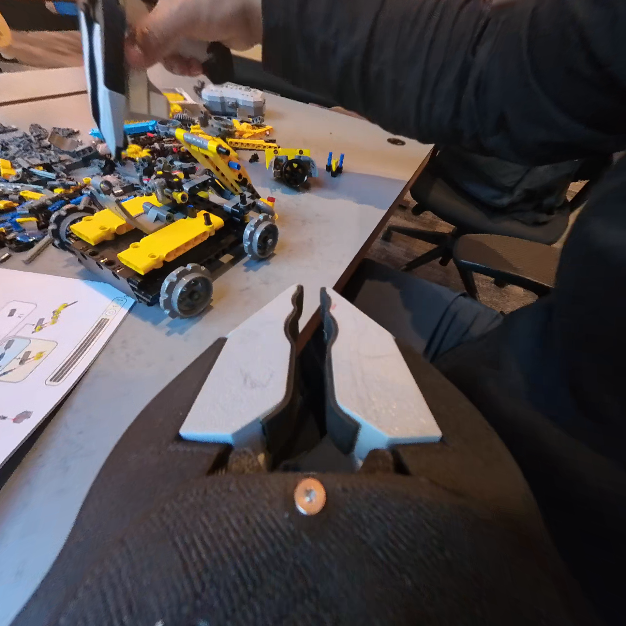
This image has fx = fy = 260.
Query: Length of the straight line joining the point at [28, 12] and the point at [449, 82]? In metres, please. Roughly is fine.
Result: 1.98
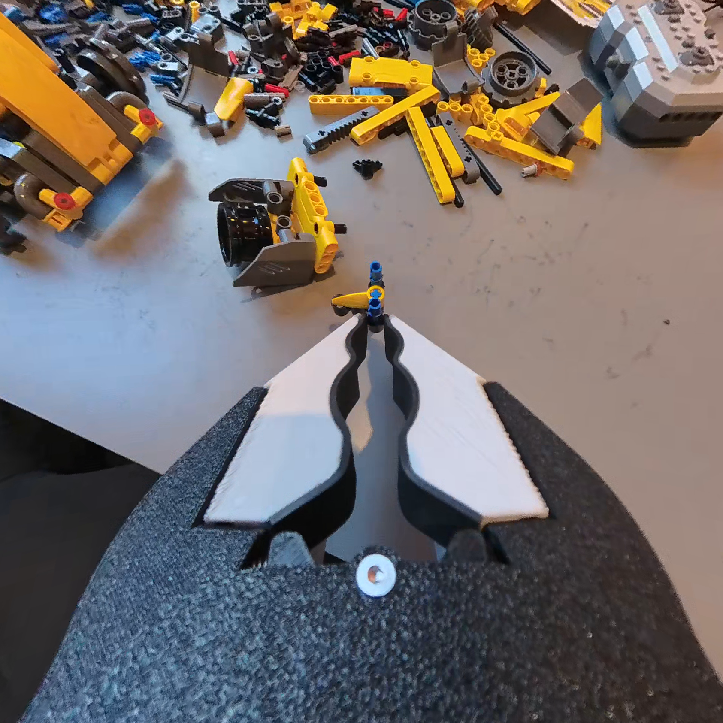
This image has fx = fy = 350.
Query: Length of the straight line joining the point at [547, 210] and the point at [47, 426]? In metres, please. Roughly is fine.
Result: 0.41
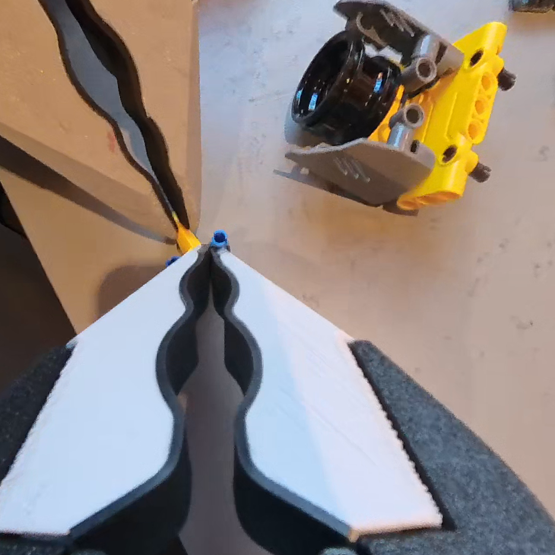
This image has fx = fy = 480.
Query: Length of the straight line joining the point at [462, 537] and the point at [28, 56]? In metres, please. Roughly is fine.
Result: 0.12
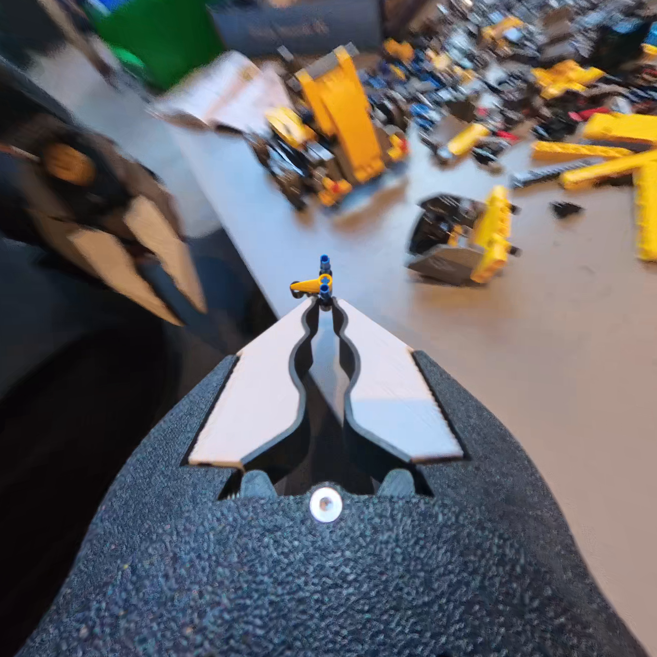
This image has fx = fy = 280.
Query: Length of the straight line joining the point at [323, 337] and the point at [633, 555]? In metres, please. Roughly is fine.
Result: 0.17
